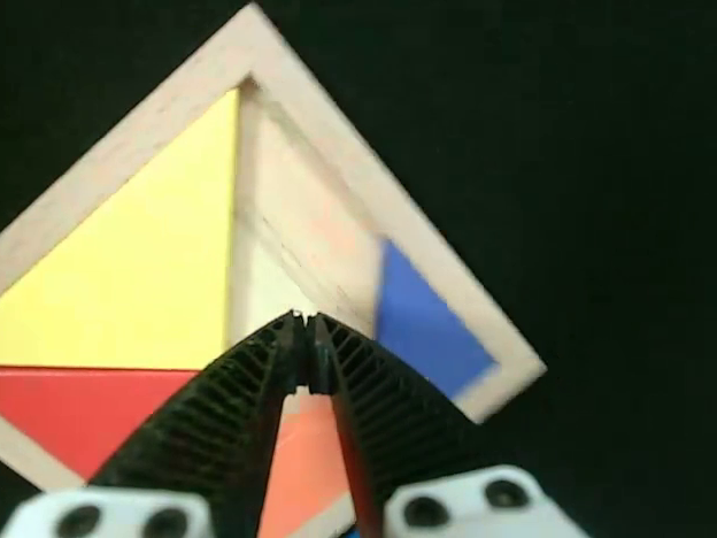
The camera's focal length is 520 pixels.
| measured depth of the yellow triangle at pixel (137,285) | 130mm |
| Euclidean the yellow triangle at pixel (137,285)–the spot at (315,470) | 72mm |
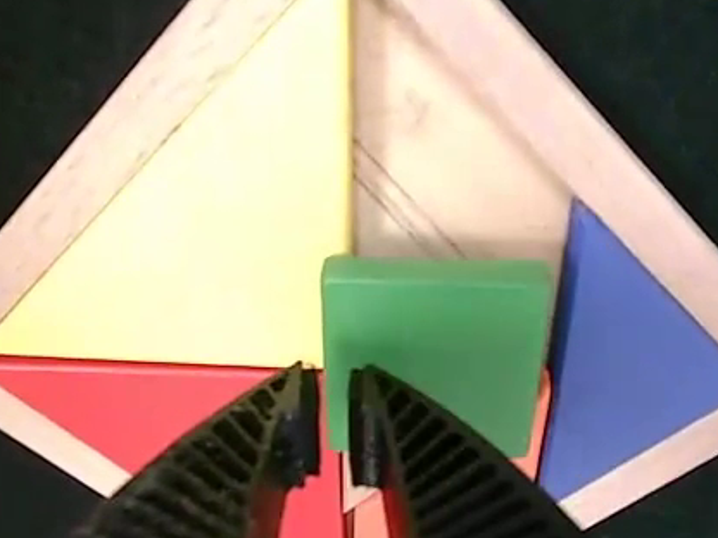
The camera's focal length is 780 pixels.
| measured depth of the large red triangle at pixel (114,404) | 147mm |
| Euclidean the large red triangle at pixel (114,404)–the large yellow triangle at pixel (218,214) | 45mm |
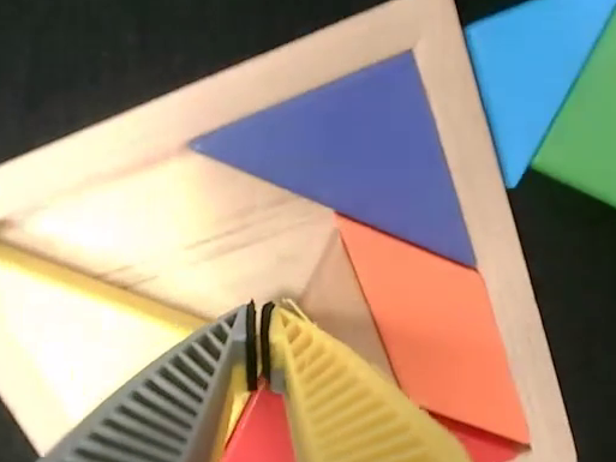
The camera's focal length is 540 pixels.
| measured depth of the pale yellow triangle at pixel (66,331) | 120mm |
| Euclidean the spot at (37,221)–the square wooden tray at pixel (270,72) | 59mm |
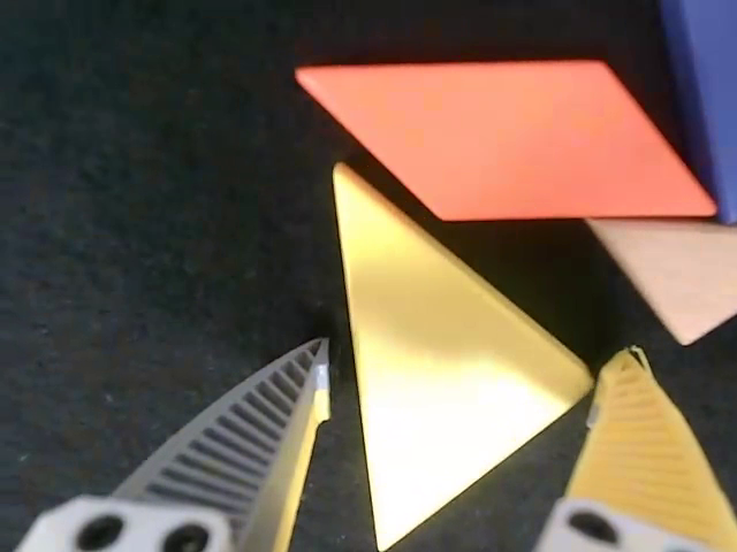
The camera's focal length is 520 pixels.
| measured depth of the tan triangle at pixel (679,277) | 100mm |
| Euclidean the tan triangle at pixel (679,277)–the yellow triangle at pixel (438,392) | 52mm |
